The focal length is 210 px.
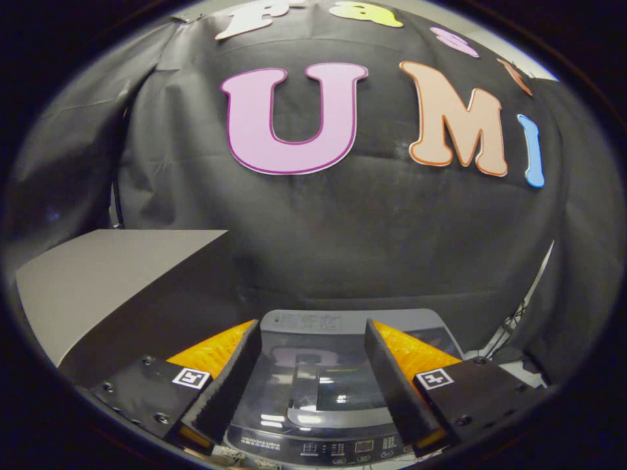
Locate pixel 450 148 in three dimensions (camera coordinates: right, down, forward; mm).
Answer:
(280, -209, 341)

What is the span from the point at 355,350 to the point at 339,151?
39.2cm

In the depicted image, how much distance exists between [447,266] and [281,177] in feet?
1.42

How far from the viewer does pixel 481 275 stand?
0.44 meters

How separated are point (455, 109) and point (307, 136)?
339 millimetres

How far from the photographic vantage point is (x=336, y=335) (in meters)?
0.32

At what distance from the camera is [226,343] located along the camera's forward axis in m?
0.10

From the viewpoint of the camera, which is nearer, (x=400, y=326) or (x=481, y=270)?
(x=400, y=326)

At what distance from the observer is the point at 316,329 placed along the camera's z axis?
0.34 meters

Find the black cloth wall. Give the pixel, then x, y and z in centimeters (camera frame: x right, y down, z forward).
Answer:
(354,241), at (8.3, 1.5, 42.1)

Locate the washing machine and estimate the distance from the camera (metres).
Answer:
[315, 391], 0.218 metres

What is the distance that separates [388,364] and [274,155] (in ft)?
1.29

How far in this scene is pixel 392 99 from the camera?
1.043 feet

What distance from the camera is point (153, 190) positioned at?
0.38 meters

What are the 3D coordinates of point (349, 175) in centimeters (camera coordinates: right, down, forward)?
(6.5, -12.5, 37.7)

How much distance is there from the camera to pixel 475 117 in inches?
12.09

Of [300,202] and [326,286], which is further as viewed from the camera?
[326,286]

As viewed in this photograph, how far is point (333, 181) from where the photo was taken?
0.38m

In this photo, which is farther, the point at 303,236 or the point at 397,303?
the point at 397,303

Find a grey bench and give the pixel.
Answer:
(93, 281)
